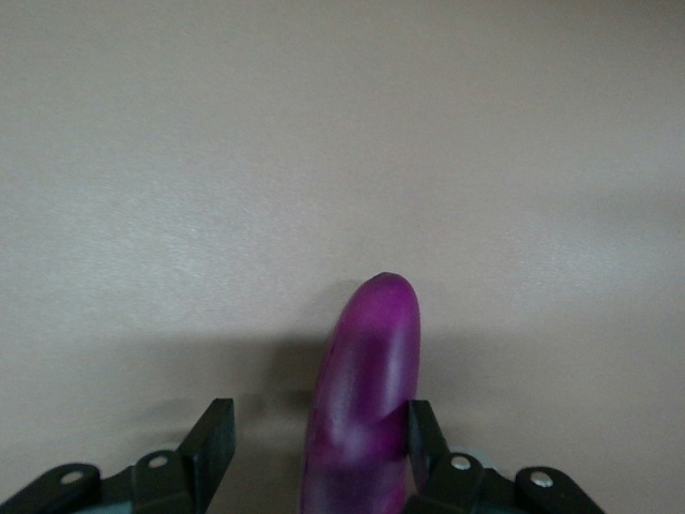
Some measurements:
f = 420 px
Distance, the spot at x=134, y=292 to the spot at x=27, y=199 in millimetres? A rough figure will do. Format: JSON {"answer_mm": 55}
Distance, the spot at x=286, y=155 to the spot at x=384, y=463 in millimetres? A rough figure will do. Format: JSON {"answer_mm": 132}
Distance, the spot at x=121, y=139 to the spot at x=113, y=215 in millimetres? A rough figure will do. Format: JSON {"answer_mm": 33}
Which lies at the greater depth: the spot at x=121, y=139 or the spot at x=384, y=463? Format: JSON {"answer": "spot at x=121, y=139"}
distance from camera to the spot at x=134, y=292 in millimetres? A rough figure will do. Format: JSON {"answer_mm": 168}
